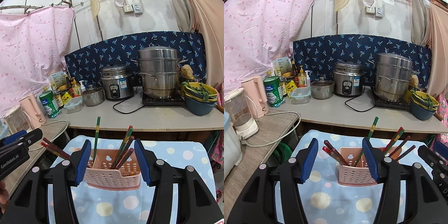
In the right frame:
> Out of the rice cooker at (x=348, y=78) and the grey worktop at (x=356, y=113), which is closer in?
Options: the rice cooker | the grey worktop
the grey worktop
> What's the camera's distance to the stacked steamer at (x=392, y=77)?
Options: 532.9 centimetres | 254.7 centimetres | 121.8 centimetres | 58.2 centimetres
58.2 centimetres
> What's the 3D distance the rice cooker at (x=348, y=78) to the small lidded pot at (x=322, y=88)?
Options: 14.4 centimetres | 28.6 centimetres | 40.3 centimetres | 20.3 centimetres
20.3 centimetres
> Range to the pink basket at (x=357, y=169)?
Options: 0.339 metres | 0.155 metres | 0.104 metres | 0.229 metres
0.229 metres
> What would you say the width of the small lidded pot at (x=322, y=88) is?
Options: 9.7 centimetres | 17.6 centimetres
17.6 centimetres
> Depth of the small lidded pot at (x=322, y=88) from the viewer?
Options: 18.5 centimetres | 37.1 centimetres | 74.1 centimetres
74.1 centimetres
